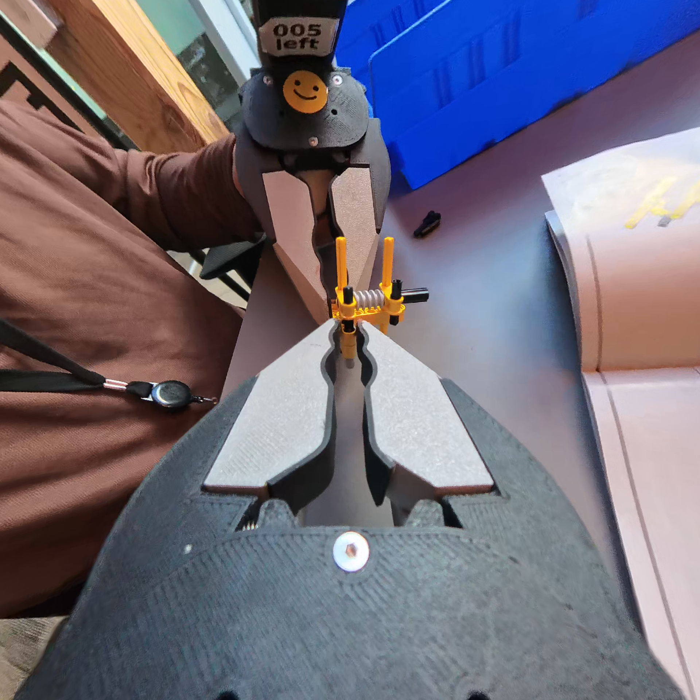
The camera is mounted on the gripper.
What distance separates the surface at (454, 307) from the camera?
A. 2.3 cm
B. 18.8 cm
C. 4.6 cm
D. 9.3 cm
B
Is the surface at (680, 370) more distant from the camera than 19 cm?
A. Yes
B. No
B
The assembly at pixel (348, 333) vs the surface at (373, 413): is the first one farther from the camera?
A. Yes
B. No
A
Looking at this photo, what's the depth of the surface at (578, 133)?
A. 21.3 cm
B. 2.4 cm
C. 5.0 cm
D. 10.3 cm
A
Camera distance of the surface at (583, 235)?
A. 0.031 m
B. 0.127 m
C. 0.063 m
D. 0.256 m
B
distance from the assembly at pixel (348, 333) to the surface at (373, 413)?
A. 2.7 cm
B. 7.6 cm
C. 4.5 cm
B
